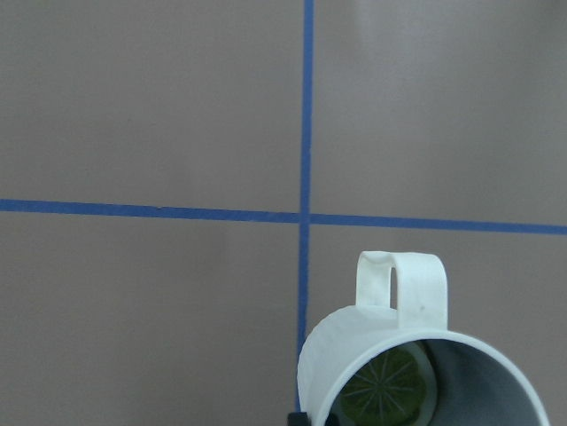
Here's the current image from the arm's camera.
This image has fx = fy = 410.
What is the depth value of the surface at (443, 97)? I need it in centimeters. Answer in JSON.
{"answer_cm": 43.9}
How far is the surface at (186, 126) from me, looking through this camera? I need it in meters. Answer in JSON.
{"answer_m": 0.379}
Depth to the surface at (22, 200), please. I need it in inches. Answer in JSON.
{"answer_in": 13.5}
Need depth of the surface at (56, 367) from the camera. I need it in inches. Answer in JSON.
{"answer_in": 13.1}
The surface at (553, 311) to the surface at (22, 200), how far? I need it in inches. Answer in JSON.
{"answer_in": 20.6}
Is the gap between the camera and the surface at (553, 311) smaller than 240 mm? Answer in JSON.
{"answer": false}
